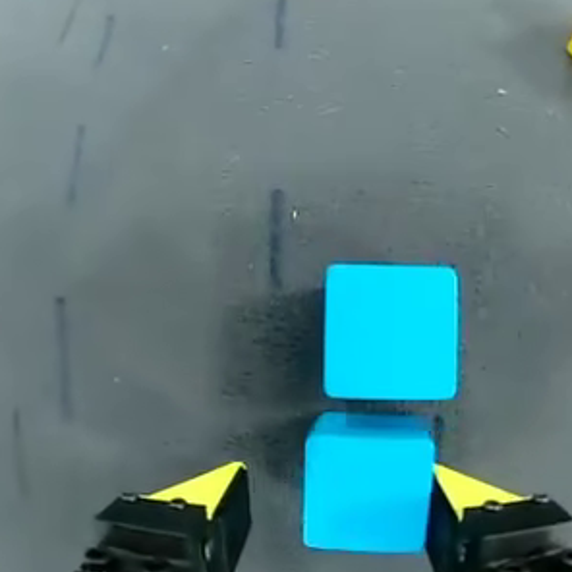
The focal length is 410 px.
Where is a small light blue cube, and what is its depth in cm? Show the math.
Location: (389, 315)
Edges: (391, 265), (391, 399)
Size in pixels = 399 − 265 = 134 px
True size ≈ 3.0 cm
Depth = focal length × true size / size in pixels = 410 × 3.0 / 134 = 9.2 cm
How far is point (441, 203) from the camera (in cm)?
11.9
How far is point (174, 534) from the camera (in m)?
0.069
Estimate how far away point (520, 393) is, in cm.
11.5
